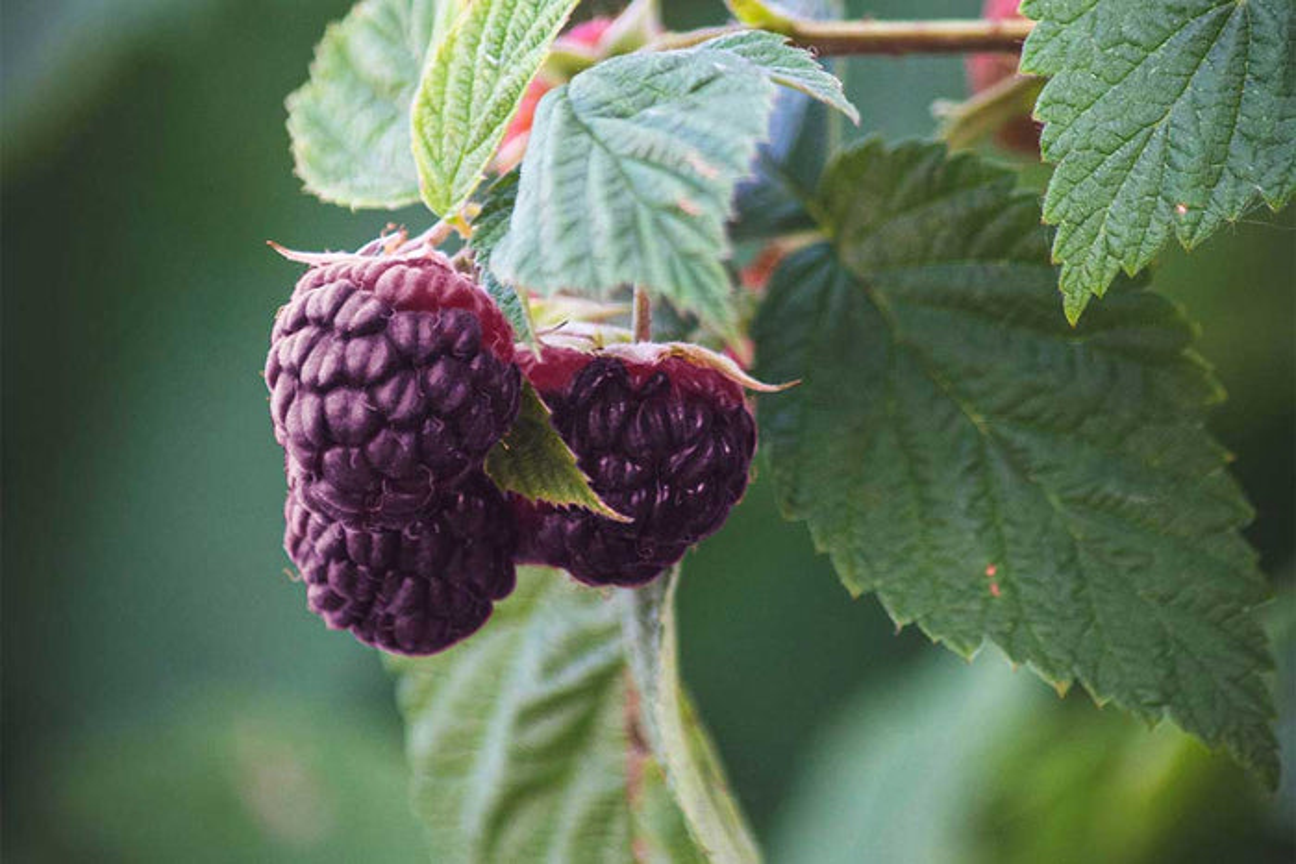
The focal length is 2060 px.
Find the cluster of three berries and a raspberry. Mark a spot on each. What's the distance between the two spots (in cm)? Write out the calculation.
Cluster of three berries: at (436, 428), depth ~ 14.1 cm
Raspberry: at (387, 385), depth ~ 14.2 cm
Difference in the image plane ~ 0.5 cm
Depth difference = 14.2 - 14.1 = 0.1 cm
Distance = sqrt(difference in the image plane**2 + depth difference**2) = sqrt(0.5**2 + 0.1**2) = 0.5 cm
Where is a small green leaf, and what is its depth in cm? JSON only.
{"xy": [1011, 446], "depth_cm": 16.9}
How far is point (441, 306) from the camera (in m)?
0.146
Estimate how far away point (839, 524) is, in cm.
17.0
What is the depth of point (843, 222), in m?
0.183
